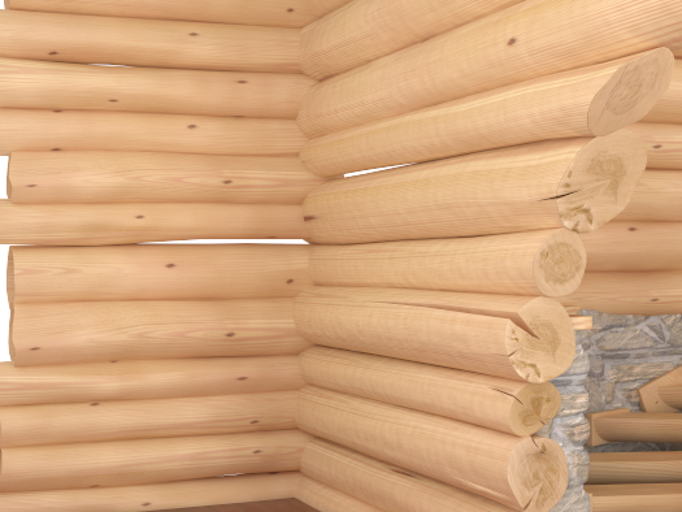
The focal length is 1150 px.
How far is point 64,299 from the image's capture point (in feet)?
27.2

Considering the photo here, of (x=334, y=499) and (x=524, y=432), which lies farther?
(x=334, y=499)

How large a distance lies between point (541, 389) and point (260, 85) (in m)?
3.62

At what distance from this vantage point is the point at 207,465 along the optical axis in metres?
8.60

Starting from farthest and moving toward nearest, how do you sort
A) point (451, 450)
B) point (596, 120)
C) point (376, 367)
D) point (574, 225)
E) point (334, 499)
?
point (334, 499) → point (376, 367) → point (451, 450) → point (574, 225) → point (596, 120)

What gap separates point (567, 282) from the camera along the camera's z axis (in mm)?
6099

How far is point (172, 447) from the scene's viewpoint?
8516 millimetres

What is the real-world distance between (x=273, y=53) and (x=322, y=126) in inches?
28.6

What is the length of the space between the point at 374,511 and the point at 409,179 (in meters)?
2.24

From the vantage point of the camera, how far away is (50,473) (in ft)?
26.7

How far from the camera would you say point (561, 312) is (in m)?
6.18

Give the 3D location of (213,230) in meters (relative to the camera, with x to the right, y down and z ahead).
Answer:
(-0.97, -0.19, 8.71)

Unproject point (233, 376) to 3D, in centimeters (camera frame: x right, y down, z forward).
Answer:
(-82, 91, 869)

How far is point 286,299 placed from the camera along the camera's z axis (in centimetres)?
895

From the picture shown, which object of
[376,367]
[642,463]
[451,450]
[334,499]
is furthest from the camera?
[334,499]

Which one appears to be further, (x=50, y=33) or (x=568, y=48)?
(x=50, y=33)

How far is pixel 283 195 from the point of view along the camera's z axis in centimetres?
885

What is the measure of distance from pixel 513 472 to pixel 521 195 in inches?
57.2

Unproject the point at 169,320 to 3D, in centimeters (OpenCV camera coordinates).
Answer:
(-127, 47, 845)

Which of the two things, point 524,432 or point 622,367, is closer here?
point 524,432

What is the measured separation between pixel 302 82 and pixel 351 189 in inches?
46.8

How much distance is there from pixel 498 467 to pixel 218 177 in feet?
11.4

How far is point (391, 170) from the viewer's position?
7765mm
